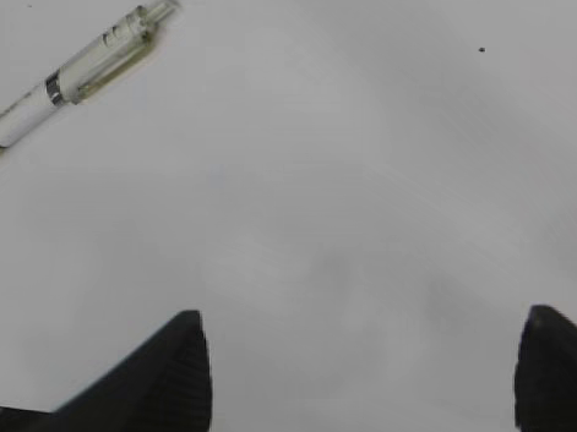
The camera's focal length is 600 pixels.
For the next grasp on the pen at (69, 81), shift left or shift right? left
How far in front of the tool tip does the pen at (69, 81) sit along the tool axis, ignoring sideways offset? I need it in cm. 14.5
